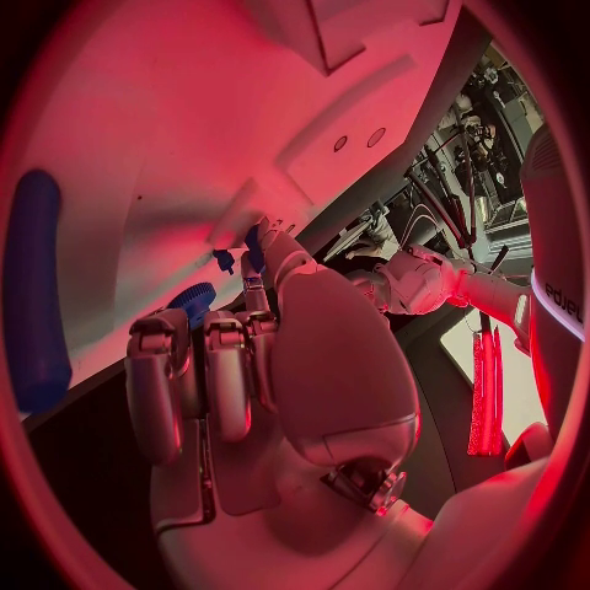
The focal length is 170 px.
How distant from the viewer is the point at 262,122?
0.202 ft

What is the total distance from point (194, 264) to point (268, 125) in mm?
101

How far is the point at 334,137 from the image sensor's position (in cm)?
8.8

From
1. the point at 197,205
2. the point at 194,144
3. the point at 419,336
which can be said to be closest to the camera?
the point at 194,144

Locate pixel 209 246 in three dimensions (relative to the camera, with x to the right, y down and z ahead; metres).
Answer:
(-0.063, -0.030, 0.119)

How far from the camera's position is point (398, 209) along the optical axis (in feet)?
3.870

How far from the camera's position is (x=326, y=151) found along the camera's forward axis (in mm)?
98

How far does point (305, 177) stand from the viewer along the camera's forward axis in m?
0.113

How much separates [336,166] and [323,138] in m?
0.047

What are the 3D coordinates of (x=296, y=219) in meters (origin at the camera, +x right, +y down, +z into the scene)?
(0.008, -0.068, 0.180)

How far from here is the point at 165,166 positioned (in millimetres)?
47

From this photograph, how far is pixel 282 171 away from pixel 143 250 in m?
0.095

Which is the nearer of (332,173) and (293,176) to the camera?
(293,176)

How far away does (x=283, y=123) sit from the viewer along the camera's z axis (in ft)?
0.225

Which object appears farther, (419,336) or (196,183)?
(419,336)

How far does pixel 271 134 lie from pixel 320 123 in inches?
1.27

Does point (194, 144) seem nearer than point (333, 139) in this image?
Yes

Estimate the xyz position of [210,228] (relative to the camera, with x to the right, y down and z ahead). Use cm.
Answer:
(-5.4, -3.6, 10.2)

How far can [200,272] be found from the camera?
14.1cm

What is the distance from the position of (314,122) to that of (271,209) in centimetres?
6.3

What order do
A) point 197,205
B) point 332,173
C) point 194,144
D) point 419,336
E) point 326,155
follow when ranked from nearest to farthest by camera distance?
point 194,144
point 197,205
point 326,155
point 332,173
point 419,336

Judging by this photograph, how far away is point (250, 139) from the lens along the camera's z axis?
0.066 m

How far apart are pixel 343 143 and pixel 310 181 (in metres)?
0.037
